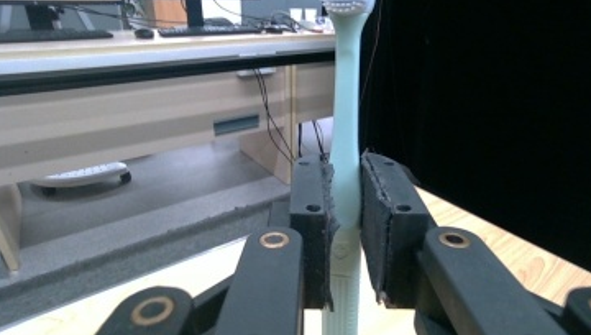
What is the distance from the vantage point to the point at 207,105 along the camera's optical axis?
1440 millimetres

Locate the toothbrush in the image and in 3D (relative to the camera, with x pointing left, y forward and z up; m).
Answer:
(345, 132), at (-0.014, 0.100, 0.010)

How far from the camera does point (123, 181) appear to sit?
186.0 cm

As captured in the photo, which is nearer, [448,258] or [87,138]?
[448,258]

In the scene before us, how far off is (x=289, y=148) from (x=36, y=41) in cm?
105.0

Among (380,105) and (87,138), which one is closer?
(87,138)

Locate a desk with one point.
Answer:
[123,91]

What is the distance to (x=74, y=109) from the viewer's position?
47.62 inches

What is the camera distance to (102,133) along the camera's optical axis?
1286 millimetres

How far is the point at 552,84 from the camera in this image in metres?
0.990

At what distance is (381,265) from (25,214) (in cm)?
194.2

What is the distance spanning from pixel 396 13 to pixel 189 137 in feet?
3.135

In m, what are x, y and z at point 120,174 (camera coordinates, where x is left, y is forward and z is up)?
(0.883, 1.826, -0.037)

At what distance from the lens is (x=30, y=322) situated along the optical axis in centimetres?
35.5

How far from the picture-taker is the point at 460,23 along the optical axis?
3.923 ft

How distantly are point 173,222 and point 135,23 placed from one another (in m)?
0.893

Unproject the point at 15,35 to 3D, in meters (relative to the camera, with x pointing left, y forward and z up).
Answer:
(1.008, 1.305, 0.477)

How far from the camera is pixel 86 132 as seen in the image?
1.256 m

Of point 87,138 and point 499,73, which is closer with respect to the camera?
point 499,73
